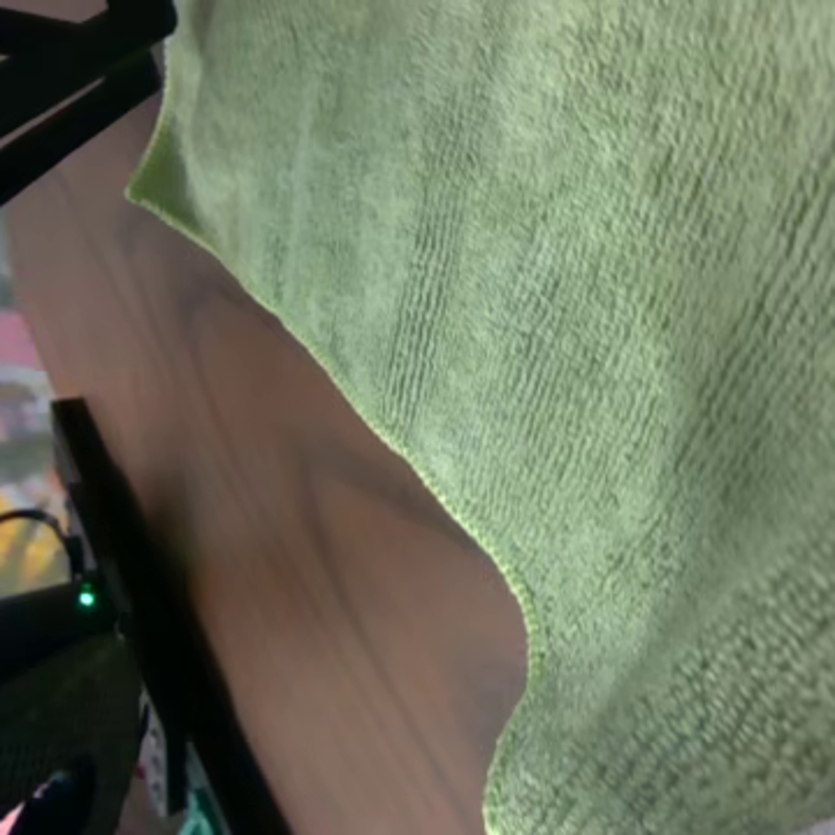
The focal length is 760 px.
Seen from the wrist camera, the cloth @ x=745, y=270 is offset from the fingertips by 4 cm to the right.
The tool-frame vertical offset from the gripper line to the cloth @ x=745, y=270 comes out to 5 cm up.
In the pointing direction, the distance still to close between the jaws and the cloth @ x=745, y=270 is 3 cm.
